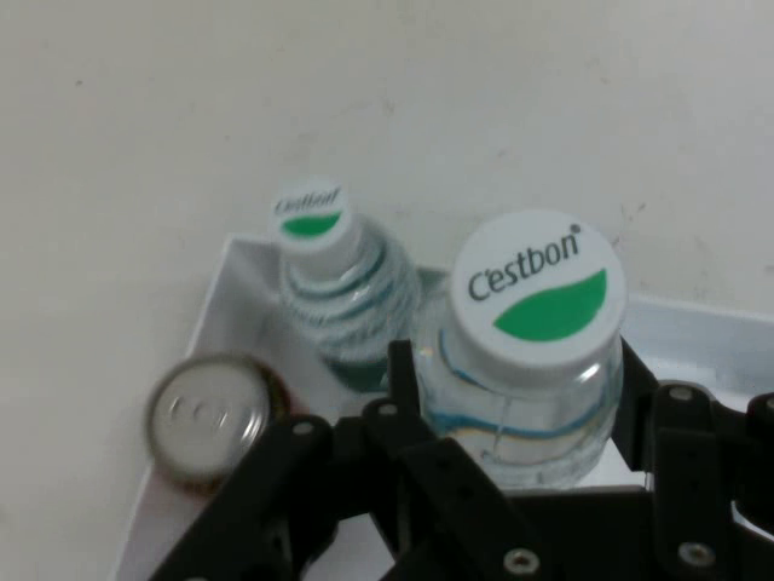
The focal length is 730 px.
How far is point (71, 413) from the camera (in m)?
0.460
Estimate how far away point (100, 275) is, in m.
0.495
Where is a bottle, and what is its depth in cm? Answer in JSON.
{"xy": [347, 279], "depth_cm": 28.1}
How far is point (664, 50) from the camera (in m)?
0.517
